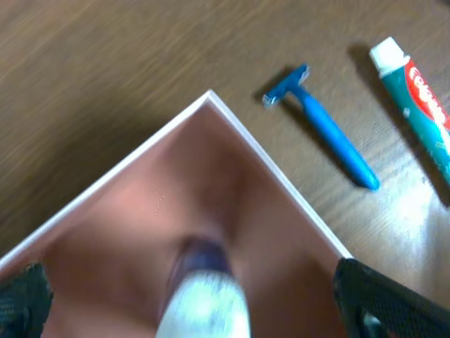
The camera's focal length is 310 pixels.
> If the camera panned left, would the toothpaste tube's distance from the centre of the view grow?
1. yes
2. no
1.
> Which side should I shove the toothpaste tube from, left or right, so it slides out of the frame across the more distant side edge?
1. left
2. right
2.
